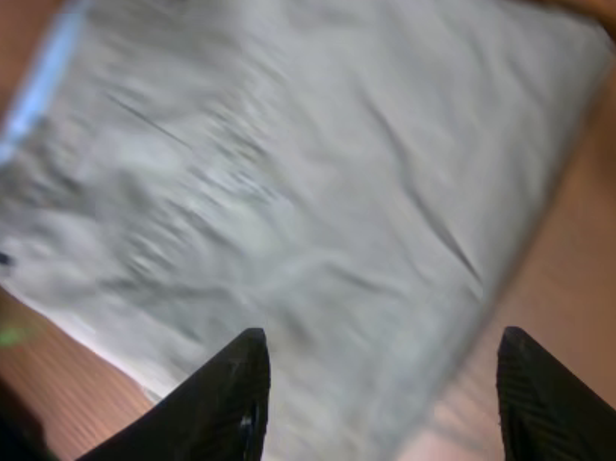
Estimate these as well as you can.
left or right from the jaws to the cloth at x=276, y=168	left
forward reach from the fingertips to the cloth at x=276, y=168 (m)	0.18
